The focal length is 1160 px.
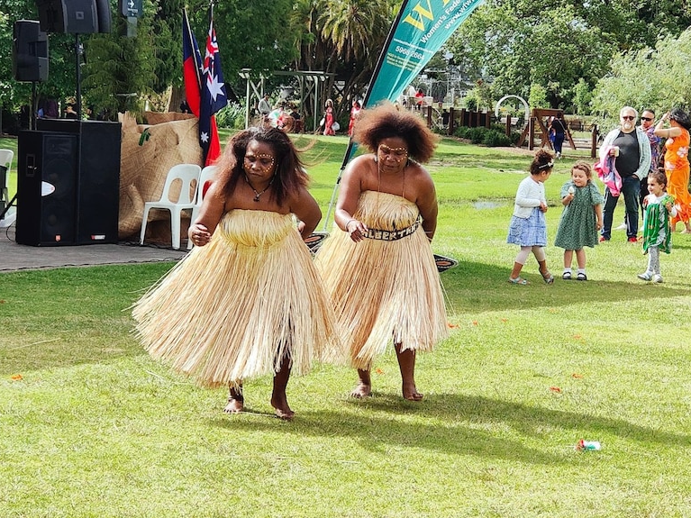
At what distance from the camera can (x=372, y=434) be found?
18.6ft

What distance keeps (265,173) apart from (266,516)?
2.04 m

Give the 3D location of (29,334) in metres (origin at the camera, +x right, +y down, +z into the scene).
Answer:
(-2.11, 0.51, 7.79)

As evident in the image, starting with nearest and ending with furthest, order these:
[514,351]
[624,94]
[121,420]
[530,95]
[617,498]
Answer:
[617,498], [121,420], [514,351], [624,94], [530,95]

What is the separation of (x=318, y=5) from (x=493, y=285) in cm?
4695

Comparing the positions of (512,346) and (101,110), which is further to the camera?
(101,110)

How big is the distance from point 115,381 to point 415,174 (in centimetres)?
204

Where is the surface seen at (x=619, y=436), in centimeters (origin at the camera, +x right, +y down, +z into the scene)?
(137, 89, 580)

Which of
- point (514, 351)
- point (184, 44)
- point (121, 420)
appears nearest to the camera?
point (121, 420)

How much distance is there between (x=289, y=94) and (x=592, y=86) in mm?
17386

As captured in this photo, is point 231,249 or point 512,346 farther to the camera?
point 512,346

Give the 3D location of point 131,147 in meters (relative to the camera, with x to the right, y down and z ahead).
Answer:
(-2.39, -1.25, 13.02)

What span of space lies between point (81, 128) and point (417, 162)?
22.1ft

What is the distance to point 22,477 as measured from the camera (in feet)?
15.4

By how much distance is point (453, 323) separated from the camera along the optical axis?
889cm

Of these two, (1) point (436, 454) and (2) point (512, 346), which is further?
(2) point (512, 346)

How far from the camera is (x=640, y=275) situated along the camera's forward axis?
12.1m

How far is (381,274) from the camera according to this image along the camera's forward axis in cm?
631

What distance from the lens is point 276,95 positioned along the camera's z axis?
59.3m

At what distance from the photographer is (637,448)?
559 centimetres

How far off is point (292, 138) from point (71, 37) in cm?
2120

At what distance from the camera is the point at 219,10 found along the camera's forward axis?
38.3m

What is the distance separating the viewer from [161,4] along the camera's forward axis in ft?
105
